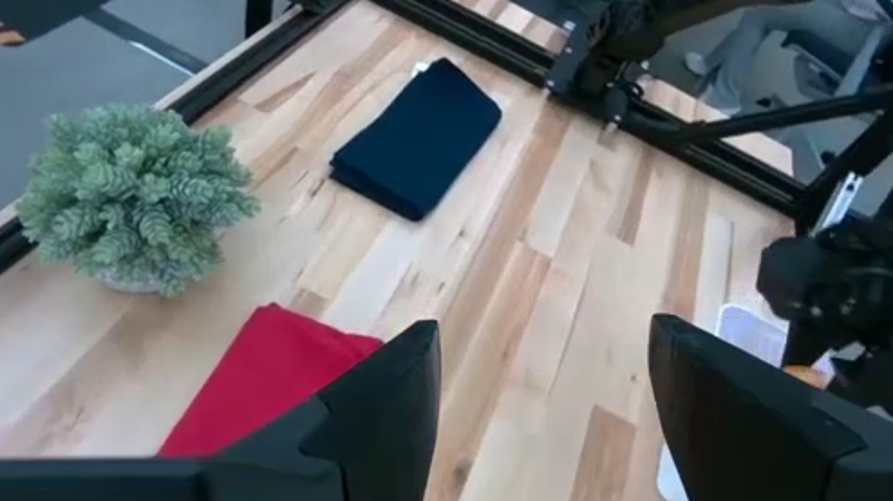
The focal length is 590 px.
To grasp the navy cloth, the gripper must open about 11.8 cm.
